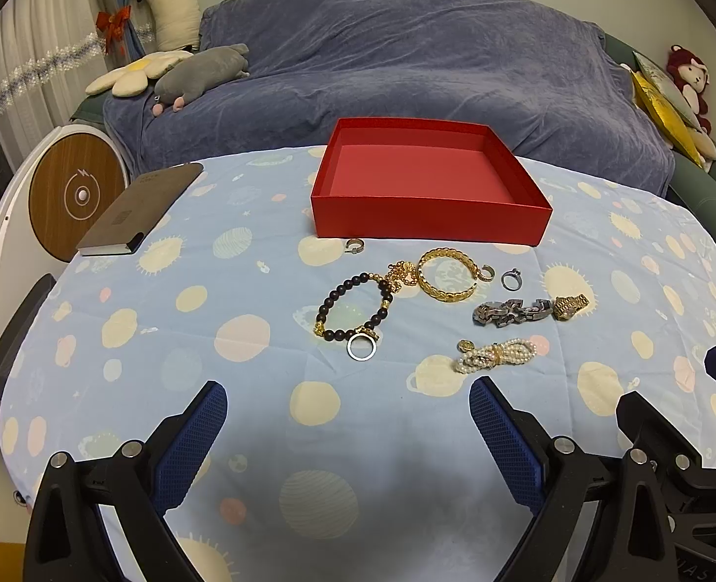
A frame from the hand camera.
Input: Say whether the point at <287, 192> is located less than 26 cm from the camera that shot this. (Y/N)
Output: N
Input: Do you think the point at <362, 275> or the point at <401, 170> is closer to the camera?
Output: The point at <362, 275>
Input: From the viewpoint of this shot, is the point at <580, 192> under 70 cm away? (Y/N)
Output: Y
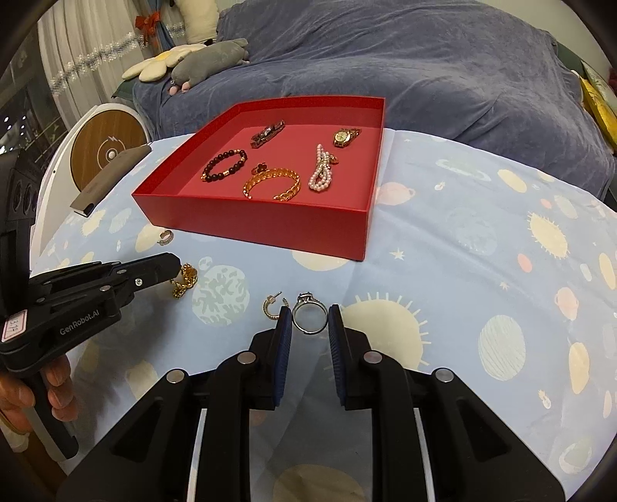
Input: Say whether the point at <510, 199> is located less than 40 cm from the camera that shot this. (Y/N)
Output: Y
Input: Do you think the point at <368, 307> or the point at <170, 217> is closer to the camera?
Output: The point at <368, 307>
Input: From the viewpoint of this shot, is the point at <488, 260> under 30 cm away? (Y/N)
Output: Y
